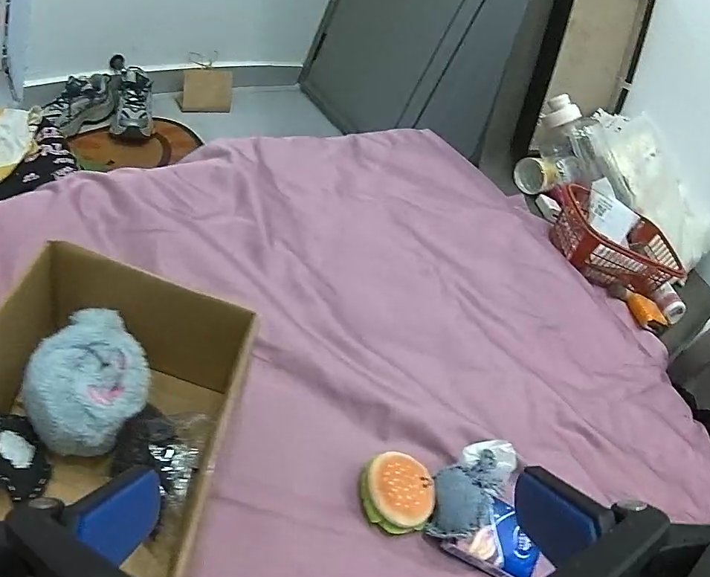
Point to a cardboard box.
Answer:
[227,364]

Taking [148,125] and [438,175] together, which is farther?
[148,125]

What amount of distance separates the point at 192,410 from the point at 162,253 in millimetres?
150

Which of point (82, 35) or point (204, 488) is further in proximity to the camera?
point (82, 35)

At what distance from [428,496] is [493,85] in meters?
1.097

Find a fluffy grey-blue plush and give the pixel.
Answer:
(85, 383)

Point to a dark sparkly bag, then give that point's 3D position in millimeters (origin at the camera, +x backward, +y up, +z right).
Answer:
[167,446], at (-277, -84, -101)

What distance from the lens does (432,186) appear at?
665mm

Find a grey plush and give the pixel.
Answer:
[462,491]

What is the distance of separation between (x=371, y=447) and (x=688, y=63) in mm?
967

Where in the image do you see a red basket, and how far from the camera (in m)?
(613,238), 0.704 m

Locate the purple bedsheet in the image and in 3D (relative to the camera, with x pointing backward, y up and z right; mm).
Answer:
(420, 260), at (-562, 29, 66)

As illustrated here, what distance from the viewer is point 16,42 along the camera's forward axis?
1.100 meters

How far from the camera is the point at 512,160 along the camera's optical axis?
33.69 inches

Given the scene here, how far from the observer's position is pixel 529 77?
30.77 inches

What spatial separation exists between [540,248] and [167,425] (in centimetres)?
51.4

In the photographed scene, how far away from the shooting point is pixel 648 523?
80mm

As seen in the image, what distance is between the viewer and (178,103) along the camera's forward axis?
1.387 metres

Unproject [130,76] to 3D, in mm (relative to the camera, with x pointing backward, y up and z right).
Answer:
(-1176, 516, -526)

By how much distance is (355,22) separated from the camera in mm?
1484

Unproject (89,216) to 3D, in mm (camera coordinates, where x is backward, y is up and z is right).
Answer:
(-440, 66, -229)

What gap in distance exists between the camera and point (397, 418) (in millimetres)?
409

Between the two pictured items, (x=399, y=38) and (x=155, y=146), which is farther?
(x=399, y=38)
